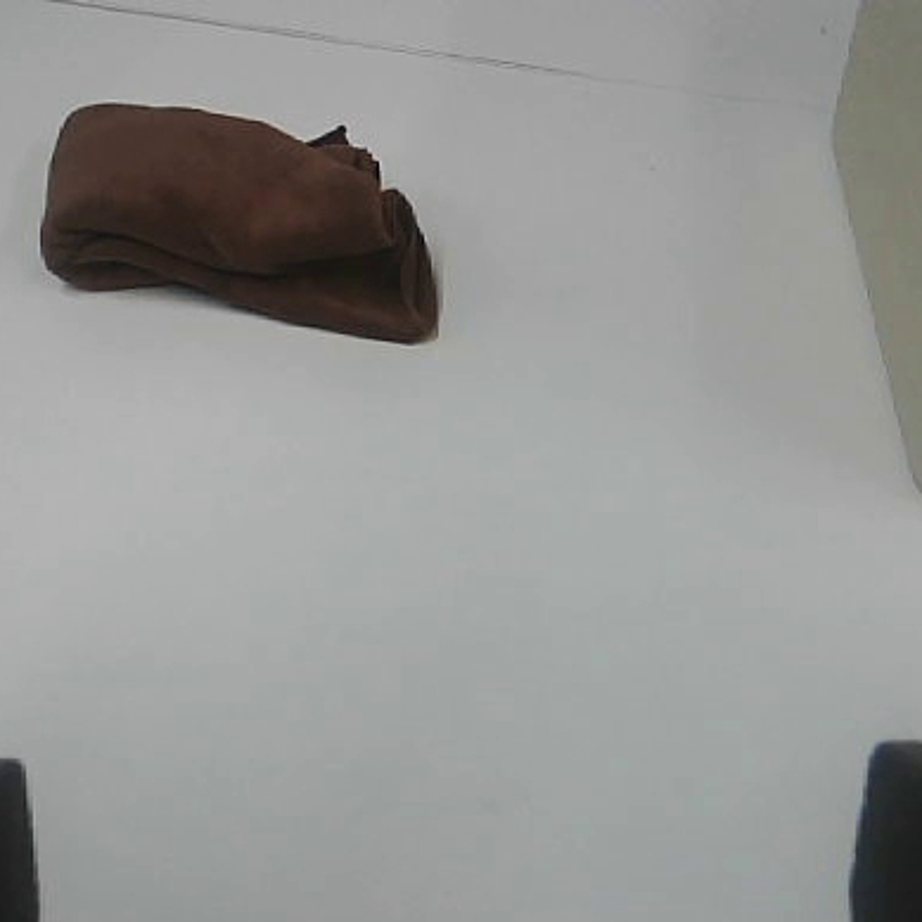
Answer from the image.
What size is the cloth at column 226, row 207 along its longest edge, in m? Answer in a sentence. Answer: The physical length of the cloth at column 226, row 207 comes to roughly 0.167 m.
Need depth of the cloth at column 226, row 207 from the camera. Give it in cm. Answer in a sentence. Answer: The cloth at column 226, row 207 is at a depth of 51.7 cm.
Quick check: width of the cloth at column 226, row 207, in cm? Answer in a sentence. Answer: The cloth at column 226, row 207 measures 8.3 cm across.
